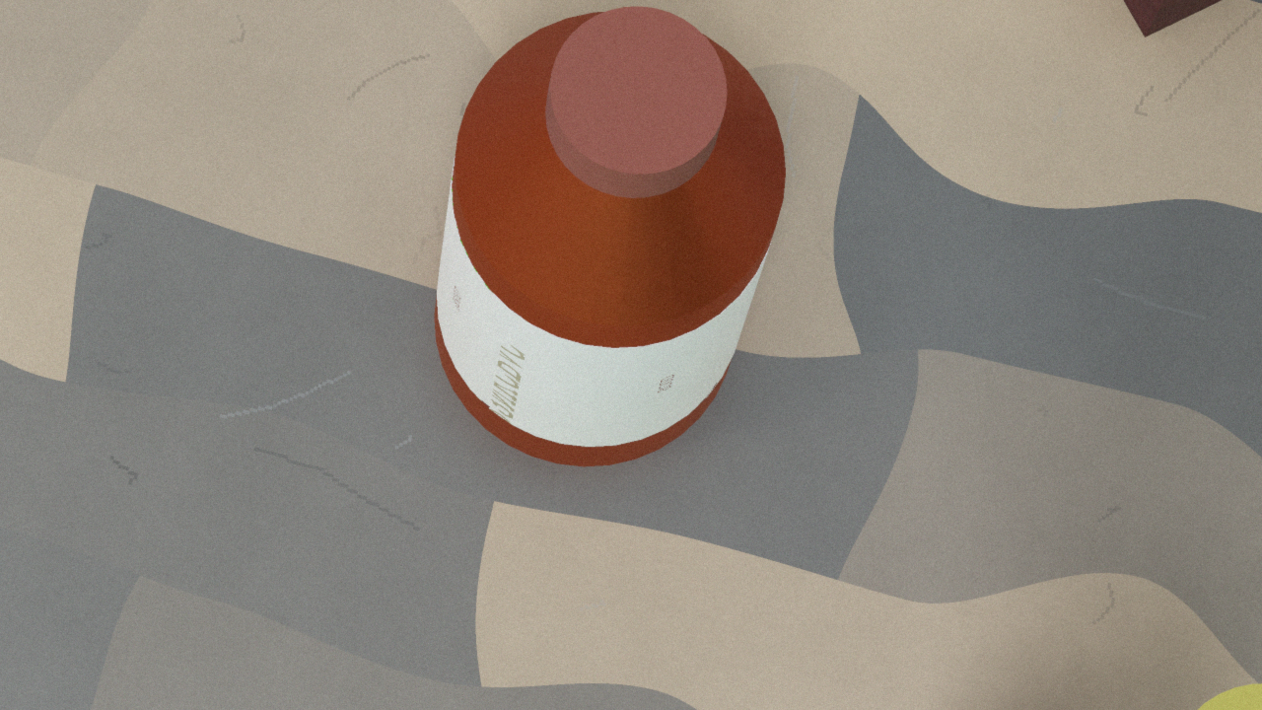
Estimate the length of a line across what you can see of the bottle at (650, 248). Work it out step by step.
Actual size ≈ 5.8 cm
Opposite edges: (449, 191), (759, 279)
Apparent size = √((759 - 449)² + (279 - 191)²) = 322 px
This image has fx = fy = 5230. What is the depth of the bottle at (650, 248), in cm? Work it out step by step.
Depth = focal length × actual size / apparent size = 5230 × 5.8 / 322 = 94.2 cm
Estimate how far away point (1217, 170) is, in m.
1.031
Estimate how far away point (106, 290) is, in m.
1.008
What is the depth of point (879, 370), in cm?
101.5
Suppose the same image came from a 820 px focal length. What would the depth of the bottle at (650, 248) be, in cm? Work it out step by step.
Depth = focal length × actual size / apparent size = 820 × 5.8 / 322 = 14.8 cm
